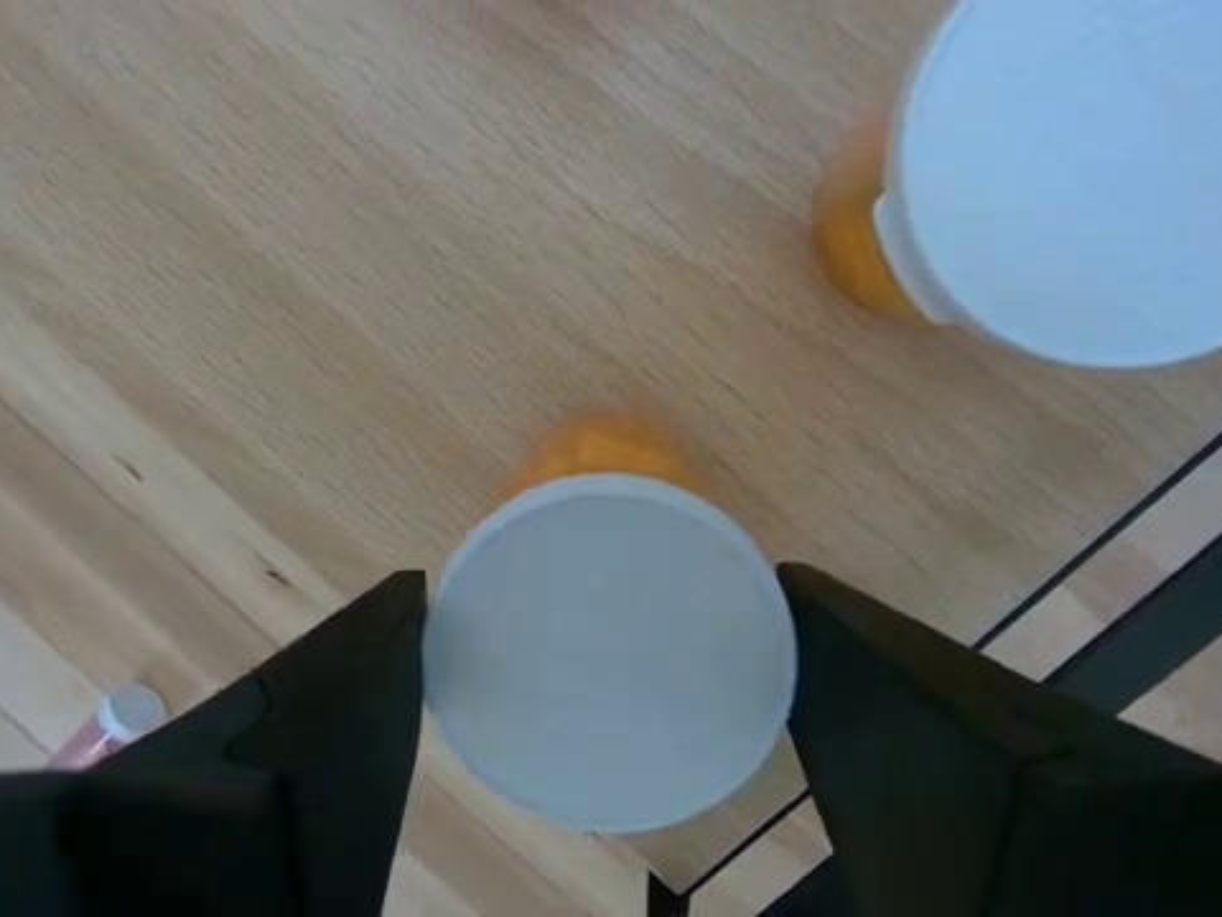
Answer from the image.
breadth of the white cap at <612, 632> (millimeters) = 42
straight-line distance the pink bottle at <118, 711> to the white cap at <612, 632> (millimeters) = 317
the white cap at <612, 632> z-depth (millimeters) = 93
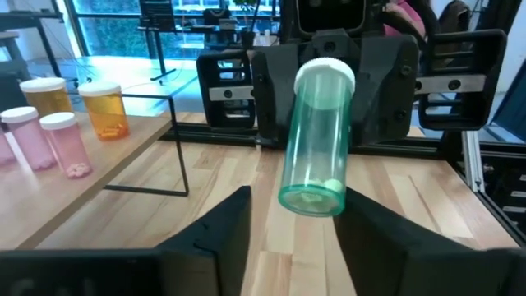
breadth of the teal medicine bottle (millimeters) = 21
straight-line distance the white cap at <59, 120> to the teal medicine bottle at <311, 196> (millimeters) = 259
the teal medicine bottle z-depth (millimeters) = 85
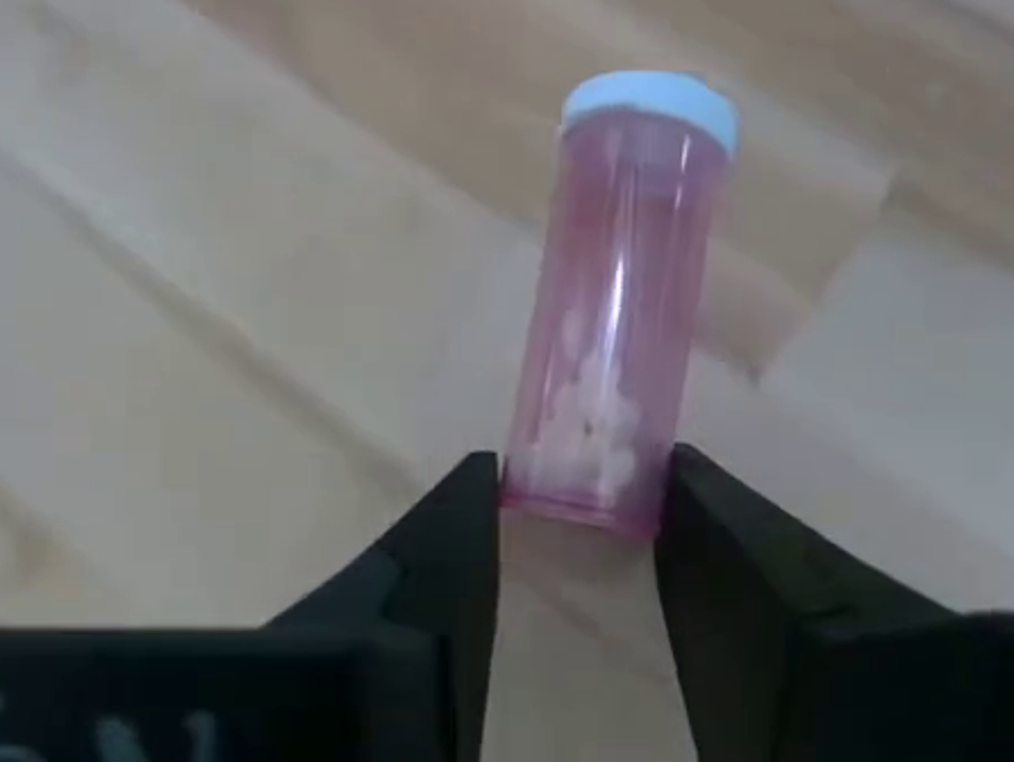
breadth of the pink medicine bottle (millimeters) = 23
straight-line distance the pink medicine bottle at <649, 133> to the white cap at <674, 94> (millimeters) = 6
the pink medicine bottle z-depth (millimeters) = 104
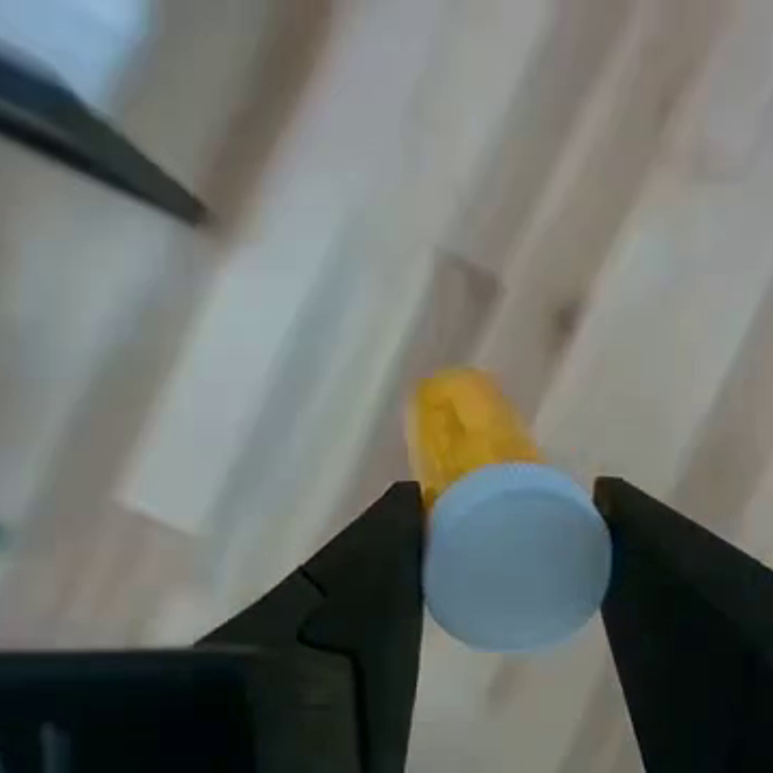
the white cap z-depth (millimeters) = 90
